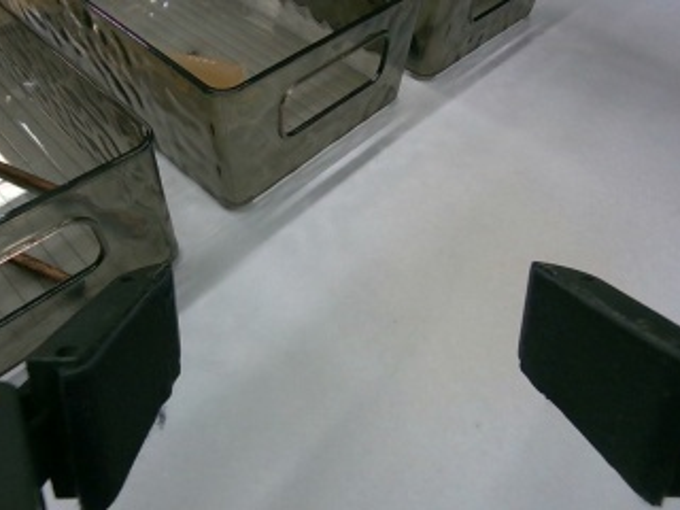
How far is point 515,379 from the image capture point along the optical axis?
0.209 m

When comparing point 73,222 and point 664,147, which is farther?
point 664,147

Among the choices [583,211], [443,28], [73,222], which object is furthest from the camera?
[443,28]

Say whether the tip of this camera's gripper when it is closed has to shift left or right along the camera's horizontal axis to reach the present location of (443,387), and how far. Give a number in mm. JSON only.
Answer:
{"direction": "right", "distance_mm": 42}

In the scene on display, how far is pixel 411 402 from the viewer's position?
0.649 ft

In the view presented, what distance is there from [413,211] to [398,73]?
96 millimetres

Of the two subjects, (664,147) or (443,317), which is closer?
(443,317)

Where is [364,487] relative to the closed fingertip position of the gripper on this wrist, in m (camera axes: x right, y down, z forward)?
(0.006, 0.082, 0.063)

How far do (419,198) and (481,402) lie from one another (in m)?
0.116

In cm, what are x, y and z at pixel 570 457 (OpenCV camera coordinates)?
(9.4, 8.3, 19.2)

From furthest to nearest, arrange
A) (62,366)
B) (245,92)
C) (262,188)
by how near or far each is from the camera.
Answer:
(262,188), (245,92), (62,366)

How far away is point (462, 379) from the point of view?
0.206 metres

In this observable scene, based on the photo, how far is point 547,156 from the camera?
0.973 ft

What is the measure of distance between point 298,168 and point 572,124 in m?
0.190

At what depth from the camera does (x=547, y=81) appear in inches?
13.53

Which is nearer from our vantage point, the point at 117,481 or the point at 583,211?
the point at 117,481

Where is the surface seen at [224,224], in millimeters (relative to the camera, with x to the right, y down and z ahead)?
(-62, -16, 242)

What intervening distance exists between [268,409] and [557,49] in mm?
351

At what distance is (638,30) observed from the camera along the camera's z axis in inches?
15.67

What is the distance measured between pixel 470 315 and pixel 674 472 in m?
0.157

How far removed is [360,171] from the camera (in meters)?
0.274

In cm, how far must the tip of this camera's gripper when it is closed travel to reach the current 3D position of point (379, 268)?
12.2

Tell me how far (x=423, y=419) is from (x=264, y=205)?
0.445ft

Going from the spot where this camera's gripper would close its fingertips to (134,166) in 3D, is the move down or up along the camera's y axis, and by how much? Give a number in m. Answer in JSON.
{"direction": "up", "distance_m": 0.040}

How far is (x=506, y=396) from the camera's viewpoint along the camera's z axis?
0.204m

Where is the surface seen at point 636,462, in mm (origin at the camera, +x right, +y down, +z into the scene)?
(46, 32, 74)

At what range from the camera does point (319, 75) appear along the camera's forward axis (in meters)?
0.318
